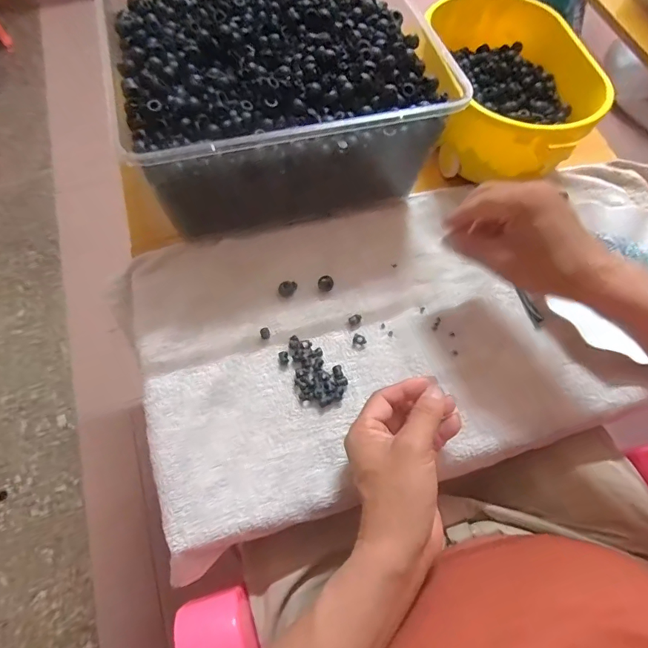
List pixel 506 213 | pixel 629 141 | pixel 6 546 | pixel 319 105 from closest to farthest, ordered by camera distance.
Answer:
pixel 506 213
pixel 319 105
pixel 6 546
pixel 629 141

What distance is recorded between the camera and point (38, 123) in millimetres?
1264

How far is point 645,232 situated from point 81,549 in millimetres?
954

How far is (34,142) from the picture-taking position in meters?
1.221

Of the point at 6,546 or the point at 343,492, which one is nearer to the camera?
the point at 343,492

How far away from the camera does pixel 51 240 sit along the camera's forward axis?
3.505 ft

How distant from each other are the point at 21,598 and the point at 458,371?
2.683 feet

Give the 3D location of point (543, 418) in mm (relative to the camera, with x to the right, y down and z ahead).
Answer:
(199, 86, 406)

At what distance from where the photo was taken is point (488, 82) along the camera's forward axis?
54.4 cm

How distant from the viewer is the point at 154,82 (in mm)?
399

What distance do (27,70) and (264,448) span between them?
1.556 m

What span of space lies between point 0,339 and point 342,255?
0.844 meters

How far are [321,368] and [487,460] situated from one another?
0.166m

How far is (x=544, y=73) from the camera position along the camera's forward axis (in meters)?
0.535

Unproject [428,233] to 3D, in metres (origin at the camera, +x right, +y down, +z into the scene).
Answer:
(0.116, -0.100, 0.494)

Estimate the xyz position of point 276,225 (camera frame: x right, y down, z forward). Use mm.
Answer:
(-51, -107, 482)

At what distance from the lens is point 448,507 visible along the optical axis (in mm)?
418

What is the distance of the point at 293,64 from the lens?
1.420 ft

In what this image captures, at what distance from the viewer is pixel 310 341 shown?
0.426 m

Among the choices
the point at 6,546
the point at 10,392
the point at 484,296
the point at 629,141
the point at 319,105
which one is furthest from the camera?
the point at 629,141

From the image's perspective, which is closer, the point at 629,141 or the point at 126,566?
the point at 126,566

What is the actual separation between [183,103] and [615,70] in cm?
143.1

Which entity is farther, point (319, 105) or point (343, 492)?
point (319, 105)
